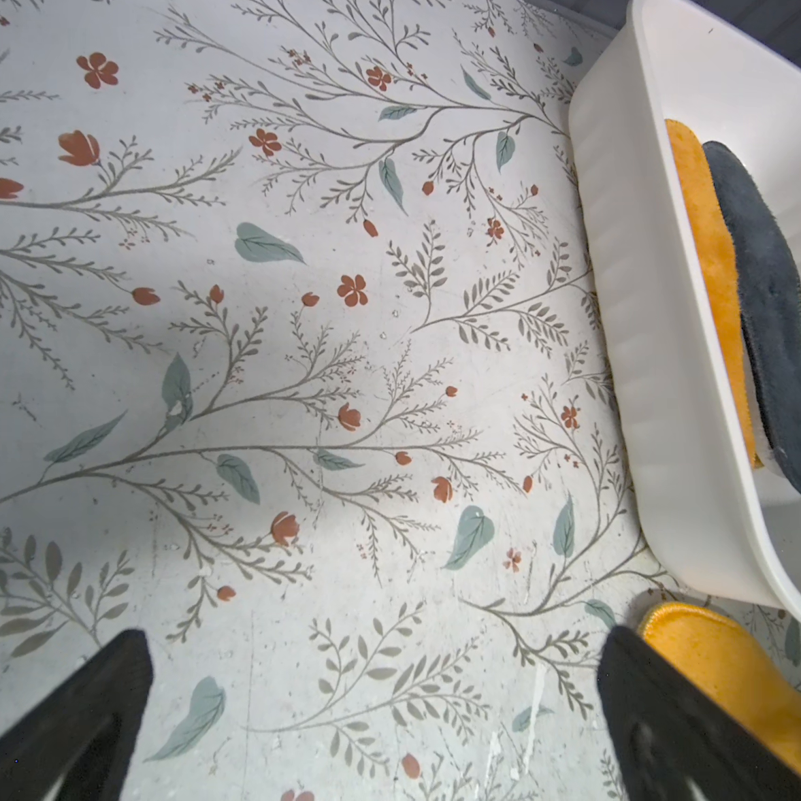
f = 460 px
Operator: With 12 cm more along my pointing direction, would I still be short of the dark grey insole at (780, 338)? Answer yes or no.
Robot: Yes.
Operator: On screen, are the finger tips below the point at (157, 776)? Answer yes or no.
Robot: No.
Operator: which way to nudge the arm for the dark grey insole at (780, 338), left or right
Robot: Right.
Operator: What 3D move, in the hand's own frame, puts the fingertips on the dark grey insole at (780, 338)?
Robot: 27.9 cm right; 2.3 cm down; 23.2 cm forward.
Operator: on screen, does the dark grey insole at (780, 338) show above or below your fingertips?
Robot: Above.
